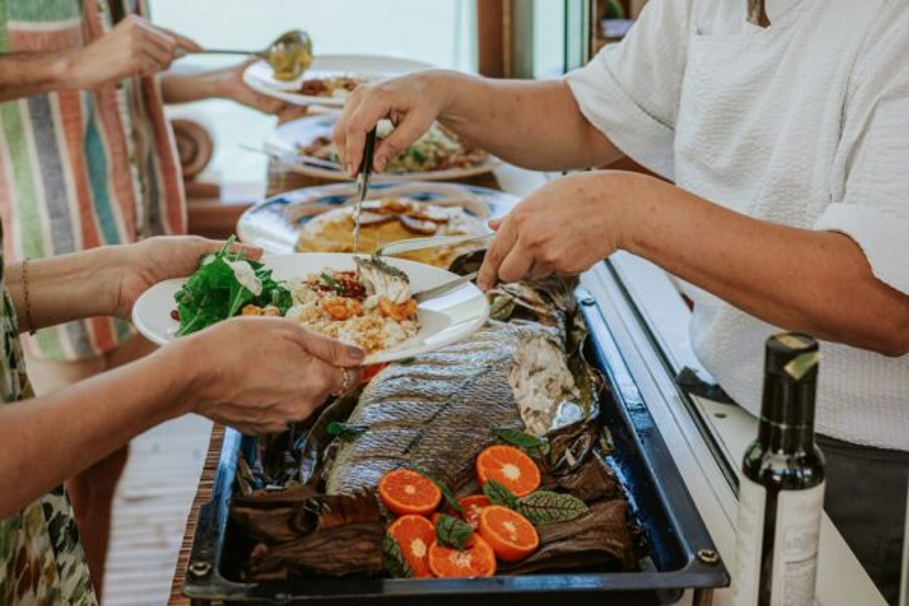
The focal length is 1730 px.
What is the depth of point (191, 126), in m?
2.48
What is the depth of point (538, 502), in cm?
111.9
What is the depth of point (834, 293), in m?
1.10
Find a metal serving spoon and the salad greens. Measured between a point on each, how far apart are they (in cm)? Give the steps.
Metal serving spoon: at (276, 53), depth ≈ 211.4 cm
Salad greens: at (226, 290), depth ≈ 120.7 cm
Offset across the image ≈ 30.2 cm
Depth offset = 211.4 − 120.7 = 90.7 cm
Distance = √(offset across the image² + depth offset²) = √(30.2² + 90.7²) = 95.6 cm
